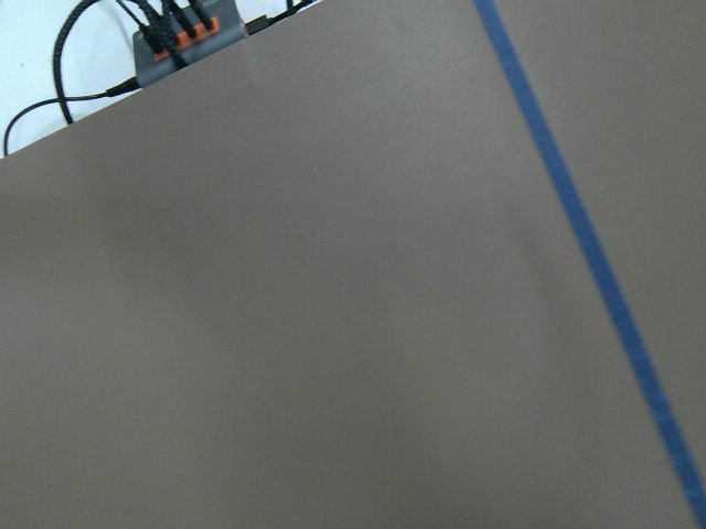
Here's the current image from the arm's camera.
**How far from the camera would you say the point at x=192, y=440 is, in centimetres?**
29.2

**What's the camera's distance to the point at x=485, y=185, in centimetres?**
27.9

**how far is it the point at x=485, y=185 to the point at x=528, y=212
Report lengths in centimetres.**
2.7

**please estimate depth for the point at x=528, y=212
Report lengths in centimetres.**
27.4

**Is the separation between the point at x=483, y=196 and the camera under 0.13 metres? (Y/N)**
N.

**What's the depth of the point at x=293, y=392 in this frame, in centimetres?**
28.5

